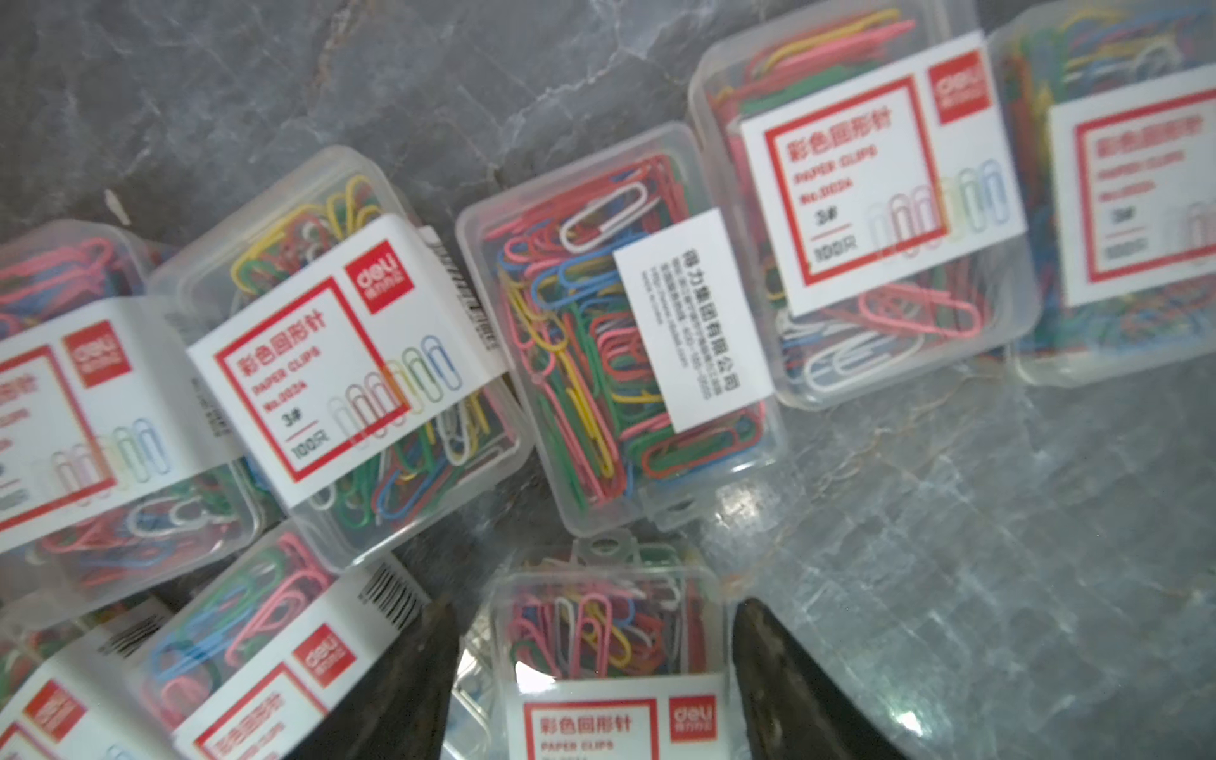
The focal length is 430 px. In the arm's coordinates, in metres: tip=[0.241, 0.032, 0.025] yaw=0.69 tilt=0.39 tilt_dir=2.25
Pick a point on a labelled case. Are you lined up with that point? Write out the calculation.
Labelled case: pixel (969, 304)
Spot straight below the gripper: (597, 622)
Error right in the image ~ 0.074 m
Error up in the image ~ 0.065 m
Image right, in the arm's axes = (cos(yaw), sin(yaw)) = (cos(0.69), sin(0.69)) = (0.771, 0.637)
Image up, in the arm's axes = (-sin(yaw), cos(yaw)) = (-0.637, 0.771)
Move = error right * image right + error up * image up = 0.074 * (0.771, 0.637) + 0.065 * (-0.637, 0.771) = (0.016, 0.097) m
Target = tip + move = (0.241, 0.032) + (0.016, 0.097) = (0.257, 0.129) m
Length of the move = sqrt(0.016**2 + 0.097**2) = 0.098 m
Lined up (within 0.02 m)? 0.098 >= 0.02, so no
